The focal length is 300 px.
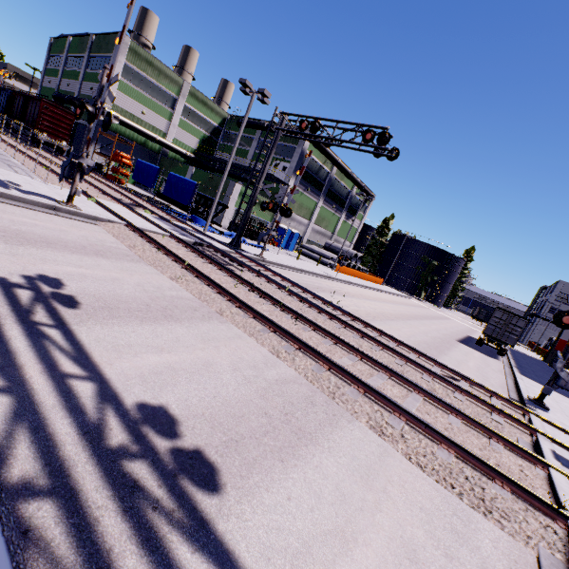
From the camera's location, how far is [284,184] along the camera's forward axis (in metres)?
39.3

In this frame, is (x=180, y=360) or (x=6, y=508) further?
(x=180, y=360)

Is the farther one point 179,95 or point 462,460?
point 179,95

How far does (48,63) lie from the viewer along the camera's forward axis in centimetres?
4801

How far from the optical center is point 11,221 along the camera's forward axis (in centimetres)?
840

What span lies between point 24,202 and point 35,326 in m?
8.49

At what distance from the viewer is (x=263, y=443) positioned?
400cm

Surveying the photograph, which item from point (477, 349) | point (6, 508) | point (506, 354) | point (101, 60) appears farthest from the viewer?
point (101, 60)

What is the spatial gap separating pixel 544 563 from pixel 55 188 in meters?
19.2

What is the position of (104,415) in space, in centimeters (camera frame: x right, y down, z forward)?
(-202, 147, 343)

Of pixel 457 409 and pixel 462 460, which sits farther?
pixel 457 409

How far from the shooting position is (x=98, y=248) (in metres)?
9.21

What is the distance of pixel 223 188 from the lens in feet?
113

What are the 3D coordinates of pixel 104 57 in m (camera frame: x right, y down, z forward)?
(-21.09, -26.57, 36.58)

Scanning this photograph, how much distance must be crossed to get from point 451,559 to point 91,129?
14.6 metres

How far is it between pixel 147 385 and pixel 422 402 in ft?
21.0

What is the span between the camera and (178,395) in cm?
424

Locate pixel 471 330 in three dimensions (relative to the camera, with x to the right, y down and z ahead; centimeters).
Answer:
(2637, 644, 4208)

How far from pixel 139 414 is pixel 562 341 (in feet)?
48.9

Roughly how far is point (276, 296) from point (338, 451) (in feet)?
27.7

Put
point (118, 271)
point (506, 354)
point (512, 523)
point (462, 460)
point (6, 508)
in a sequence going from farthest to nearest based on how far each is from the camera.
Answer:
point (506, 354)
point (118, 271)
point (462, 460)
point (512, 523)
point (6, 508)

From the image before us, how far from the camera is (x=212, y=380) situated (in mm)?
4929

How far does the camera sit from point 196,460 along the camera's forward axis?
3329 mm
